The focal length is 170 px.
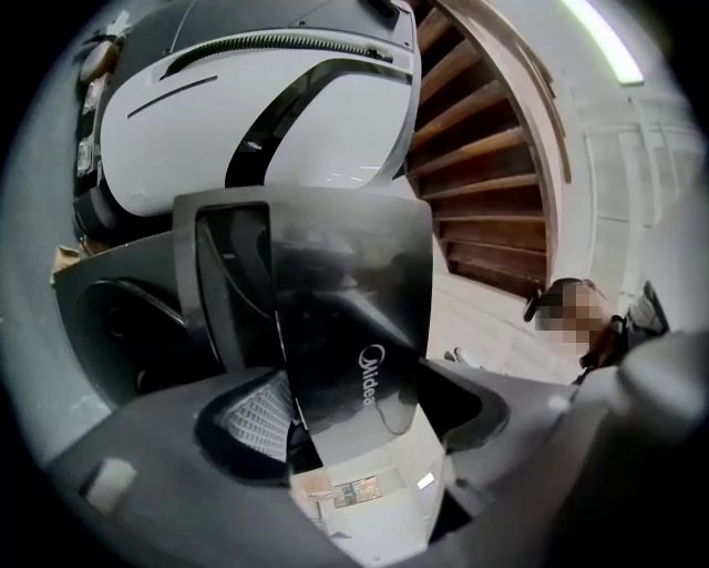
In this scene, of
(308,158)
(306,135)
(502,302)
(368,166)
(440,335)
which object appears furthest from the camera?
(440,335)

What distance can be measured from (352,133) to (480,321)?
219.1 cm

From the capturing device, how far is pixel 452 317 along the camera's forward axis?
2137 mm

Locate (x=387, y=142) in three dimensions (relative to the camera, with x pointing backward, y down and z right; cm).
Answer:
(-32.7, -33.3, 7.2)

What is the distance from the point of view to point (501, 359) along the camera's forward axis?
4.306 feet

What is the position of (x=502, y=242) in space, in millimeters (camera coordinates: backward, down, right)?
(-1084, -321, 1182)

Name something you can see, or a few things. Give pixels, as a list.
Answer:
- white appliance (256, 122)

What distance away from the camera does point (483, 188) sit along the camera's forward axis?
978mm

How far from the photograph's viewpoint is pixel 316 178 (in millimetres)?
391

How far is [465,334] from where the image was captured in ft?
6.281

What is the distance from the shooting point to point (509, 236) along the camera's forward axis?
1021mm

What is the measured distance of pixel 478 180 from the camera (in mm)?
929

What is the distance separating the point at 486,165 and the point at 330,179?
3.847 ft

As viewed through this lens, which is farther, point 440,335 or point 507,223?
point 440,335

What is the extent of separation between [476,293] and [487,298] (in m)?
0.140

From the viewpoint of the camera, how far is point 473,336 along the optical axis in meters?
1.788

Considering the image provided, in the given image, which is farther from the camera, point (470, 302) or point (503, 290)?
point (470, 302)

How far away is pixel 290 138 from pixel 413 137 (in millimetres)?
1370
